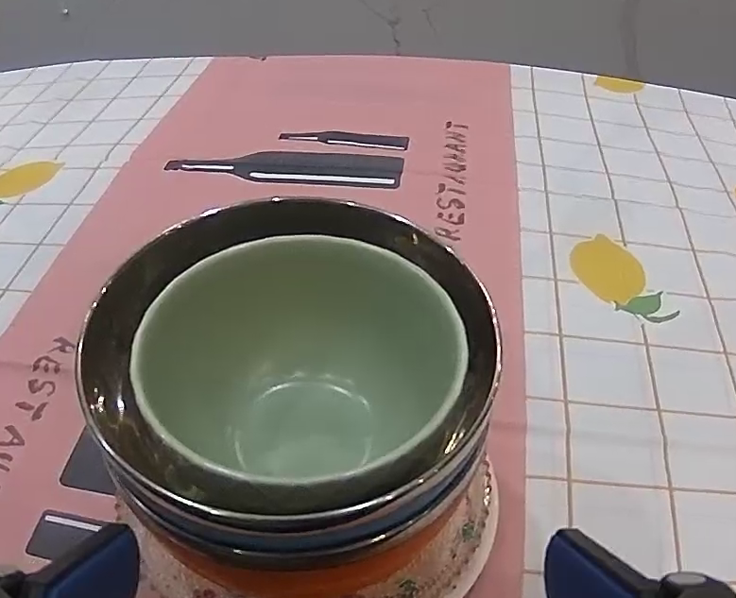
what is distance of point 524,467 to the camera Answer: ~312 millimeters
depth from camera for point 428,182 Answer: ~495 millimeters
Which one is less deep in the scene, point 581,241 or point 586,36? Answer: point 581,241
